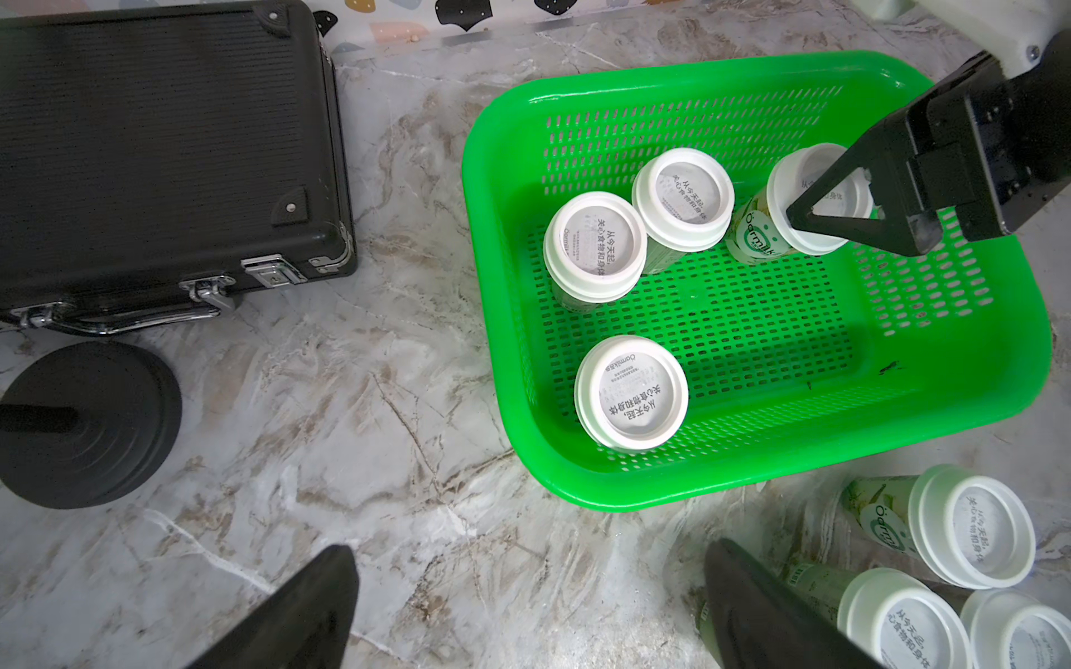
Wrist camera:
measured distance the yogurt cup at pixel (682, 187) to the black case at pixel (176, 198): 35.1cm
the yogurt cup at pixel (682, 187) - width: 6.5cm
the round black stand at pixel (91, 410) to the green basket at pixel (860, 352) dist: 60.6cm
